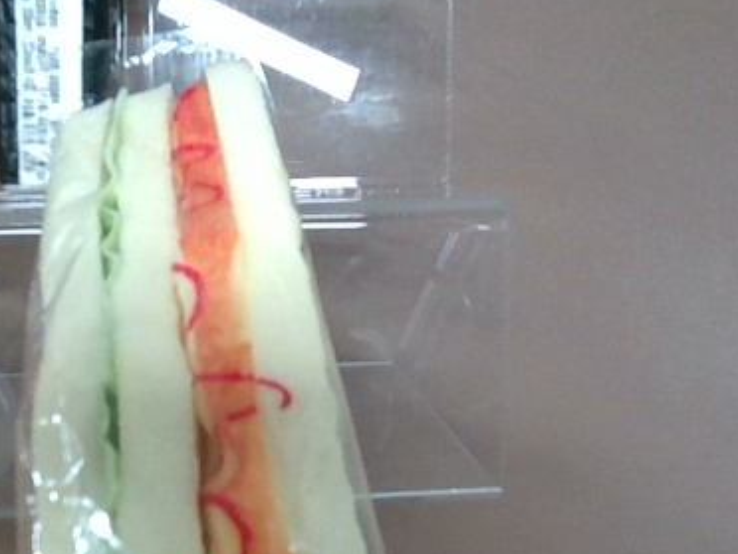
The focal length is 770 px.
Of pixel (243, 275) and pixel (610, 316), the camera is farther from pixel (610, 316).
Of the sandwich near (213, 487) and pixel (2, 523), the camera is farther from pixel (2, 523).
Of pixel (280, 223) and pixel (528, 183), the camera is farther from pixel (528, 183).
Of pixel (572, 384) and pixel (300, 388), the camera is farther from pixel (572, 384).
Taking depth into account, the sandwich near (213, 487) and pixel (610, 316) are 11.1 inches apart.
